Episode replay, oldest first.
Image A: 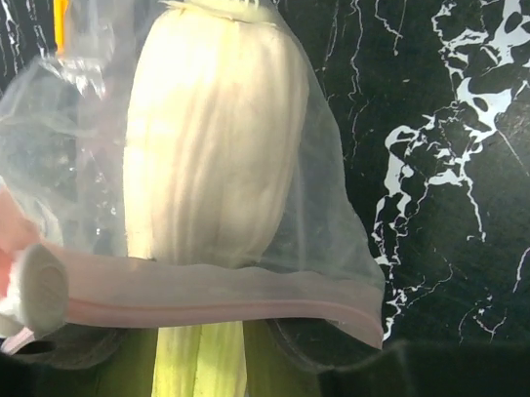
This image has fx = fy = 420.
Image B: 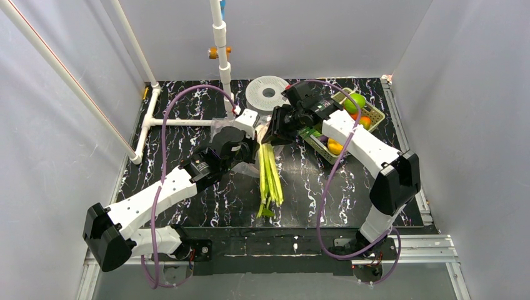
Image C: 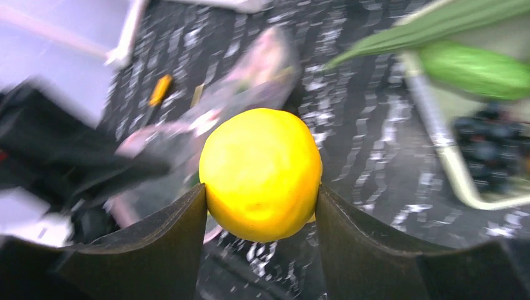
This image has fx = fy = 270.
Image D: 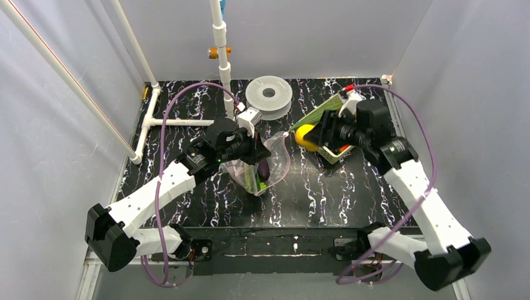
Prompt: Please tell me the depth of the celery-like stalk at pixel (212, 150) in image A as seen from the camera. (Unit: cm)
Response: The celery-like stalk at pixel (212, 150) in image A sits about 11.5 cm away.

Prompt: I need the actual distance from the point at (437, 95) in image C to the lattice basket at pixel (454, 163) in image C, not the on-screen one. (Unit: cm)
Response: Just about 12.1 cm.

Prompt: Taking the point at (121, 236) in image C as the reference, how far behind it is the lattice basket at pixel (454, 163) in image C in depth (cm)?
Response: The lattice basket at pixel (454, 163) in image C sits 17.9 cm further back.

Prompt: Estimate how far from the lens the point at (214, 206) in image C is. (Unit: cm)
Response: 13.4 cm, roughly.

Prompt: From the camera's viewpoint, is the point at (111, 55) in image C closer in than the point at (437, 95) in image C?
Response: no

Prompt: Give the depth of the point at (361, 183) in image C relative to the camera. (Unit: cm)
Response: About 37.6 cm from the camera.

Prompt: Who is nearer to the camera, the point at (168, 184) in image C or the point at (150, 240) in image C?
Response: I'd say the point at (150, 240) in image C.

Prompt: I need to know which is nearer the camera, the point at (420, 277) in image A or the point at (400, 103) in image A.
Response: The point at (400, 103) in image A is the nearer one.

